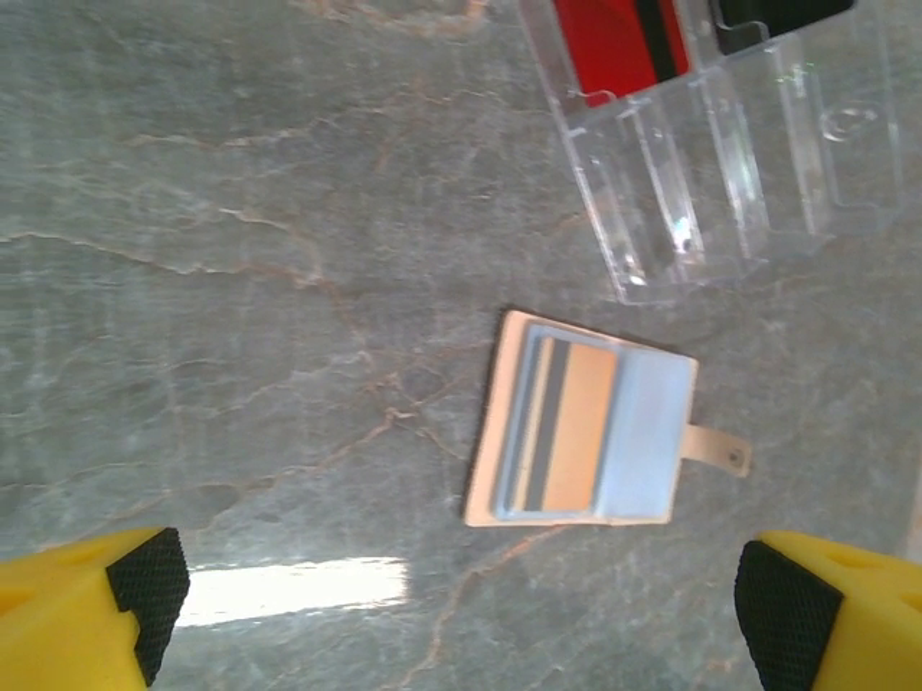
Distance of the red card seen at <612, 35> from the lens (millimetres)? Reply in plain English. The range from the camera to the red card seen at <612, 35> is 255mm.
How far must the arm move sideways so the gripper is aligned with the red card seen at <612, 35> (millimetres)? Reply in plain English. With respect to the gripper tips, the lateral displacement of the red card seen at <612, 35> is 67mm to the right.
What's the image-vertical offset of the red card seen at <612, 35> from the gripper's line in the wrist camera (millimetres)? Reply in plain English. In the end effector frame, the vertical misalignment between the approach axis and the red card seen at <612, 35> is 88mm up.
